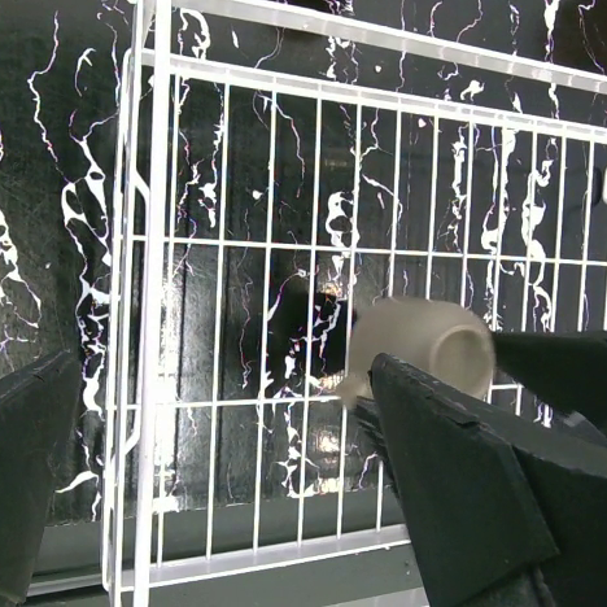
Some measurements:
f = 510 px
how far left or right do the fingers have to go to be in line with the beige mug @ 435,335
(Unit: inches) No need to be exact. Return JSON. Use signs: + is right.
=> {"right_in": 4}
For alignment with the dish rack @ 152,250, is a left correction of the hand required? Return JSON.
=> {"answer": true}
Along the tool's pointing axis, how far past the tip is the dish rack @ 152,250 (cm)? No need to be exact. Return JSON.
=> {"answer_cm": 3}
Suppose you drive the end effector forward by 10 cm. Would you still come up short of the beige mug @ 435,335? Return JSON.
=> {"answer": false}
